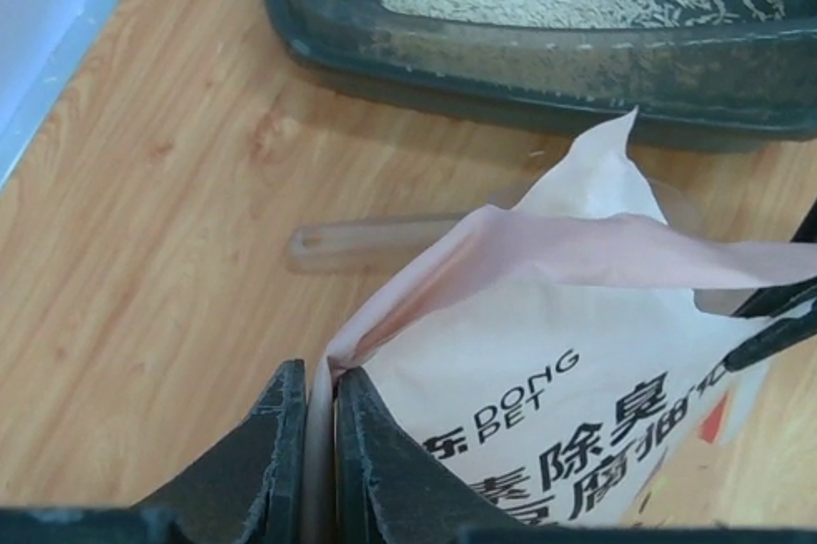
> To make the centring error on the litter box at (736,85) worse, should the camera be rotated right or left?
1: left
2: right
1
> To back away from the pale pink printed plastic bag at (534,345), should the gripper move toward the left or right side of the image?
1: left
2: right
1
